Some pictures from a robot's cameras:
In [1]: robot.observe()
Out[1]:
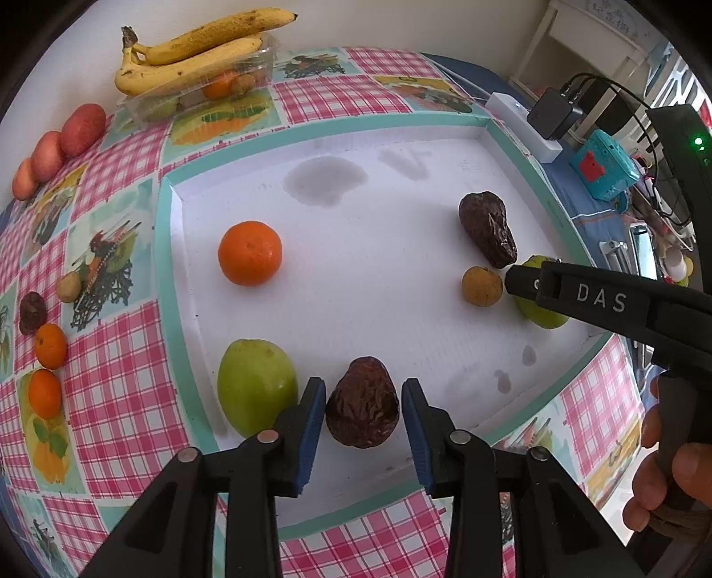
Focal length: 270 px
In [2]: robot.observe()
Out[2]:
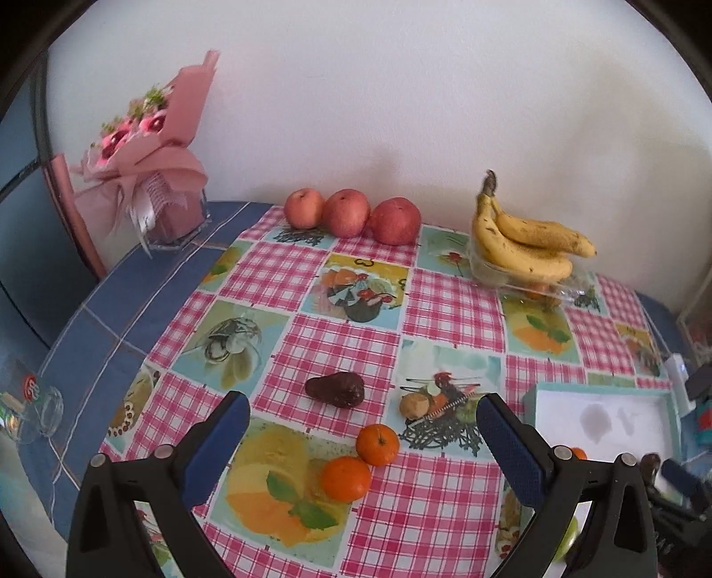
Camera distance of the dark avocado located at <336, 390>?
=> 233 mm
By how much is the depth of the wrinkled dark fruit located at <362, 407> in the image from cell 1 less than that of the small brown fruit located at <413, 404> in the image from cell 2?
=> 117 mm
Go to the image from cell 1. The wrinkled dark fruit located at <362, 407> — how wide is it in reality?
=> 33 mm
